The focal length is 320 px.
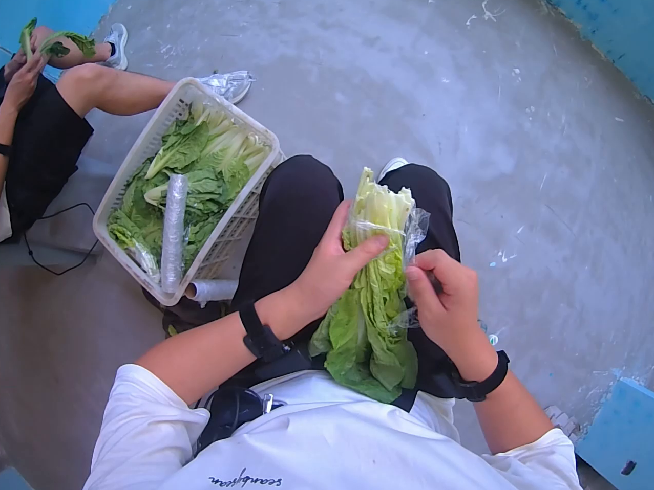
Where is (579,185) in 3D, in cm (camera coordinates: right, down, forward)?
(107.2, -22.4, 101.2)

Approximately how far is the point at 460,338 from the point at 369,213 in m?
0.171

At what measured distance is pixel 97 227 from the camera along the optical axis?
0.729 m

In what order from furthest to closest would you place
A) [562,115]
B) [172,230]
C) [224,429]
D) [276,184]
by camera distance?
[562,115]
[172,230]
[276,184]
[224,429]

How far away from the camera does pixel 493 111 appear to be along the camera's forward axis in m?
0.991

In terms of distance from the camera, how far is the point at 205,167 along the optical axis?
0.771 metres

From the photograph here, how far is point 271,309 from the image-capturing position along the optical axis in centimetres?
35.3

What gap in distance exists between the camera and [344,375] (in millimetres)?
401

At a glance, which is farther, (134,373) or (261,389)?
(261,389)

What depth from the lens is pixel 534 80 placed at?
983 mm

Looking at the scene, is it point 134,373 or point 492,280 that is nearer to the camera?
point 134,373

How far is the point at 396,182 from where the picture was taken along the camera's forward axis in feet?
1.814

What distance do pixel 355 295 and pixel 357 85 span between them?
863 millimetres

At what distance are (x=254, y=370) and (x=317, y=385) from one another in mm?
90

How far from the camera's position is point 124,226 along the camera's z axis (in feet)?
2.470

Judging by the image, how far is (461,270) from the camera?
11.55 inches

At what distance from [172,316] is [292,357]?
793 mm

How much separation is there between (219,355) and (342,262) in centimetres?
18.3

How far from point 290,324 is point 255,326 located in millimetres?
40

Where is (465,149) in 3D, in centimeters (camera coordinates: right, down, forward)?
(48.9, -33.1, 100.3)

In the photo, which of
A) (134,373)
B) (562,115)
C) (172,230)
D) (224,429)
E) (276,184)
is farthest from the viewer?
(562,115)

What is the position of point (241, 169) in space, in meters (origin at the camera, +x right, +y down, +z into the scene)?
(-0.223, -0.191, 0.785)

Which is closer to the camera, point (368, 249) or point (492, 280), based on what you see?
point (368, 249)
